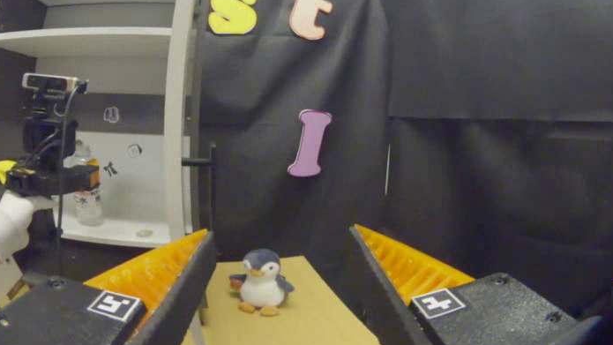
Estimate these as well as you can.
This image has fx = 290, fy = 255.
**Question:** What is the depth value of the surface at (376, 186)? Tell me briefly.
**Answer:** Roughly 120cm from the viewpoint.

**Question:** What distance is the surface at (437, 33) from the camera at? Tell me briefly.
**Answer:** 87cm, roughly.

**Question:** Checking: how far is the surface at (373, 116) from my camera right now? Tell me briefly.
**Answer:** 112cm, roughly.

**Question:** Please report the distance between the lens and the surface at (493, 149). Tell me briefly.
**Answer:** Somewhere near 79cm.

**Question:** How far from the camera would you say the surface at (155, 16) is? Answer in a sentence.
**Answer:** The surface at (155, 16) sits about 56cm away.

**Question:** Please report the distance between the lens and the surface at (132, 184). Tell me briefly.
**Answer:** Looks like 62cm.

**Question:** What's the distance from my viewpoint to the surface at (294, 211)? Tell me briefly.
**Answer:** Somewhere near 111cm.

